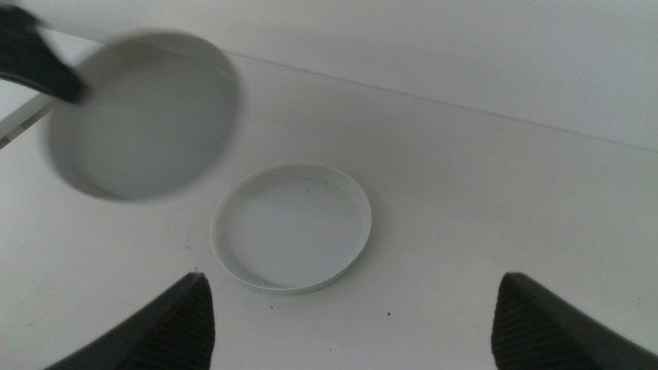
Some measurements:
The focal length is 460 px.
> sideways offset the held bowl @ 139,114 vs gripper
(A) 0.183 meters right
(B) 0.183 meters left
(B)
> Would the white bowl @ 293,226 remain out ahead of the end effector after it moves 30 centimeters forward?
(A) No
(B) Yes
(B)
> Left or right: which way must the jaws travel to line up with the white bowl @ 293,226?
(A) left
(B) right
(A)
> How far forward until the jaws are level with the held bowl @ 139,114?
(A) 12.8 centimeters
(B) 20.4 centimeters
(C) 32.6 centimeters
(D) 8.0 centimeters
(C)
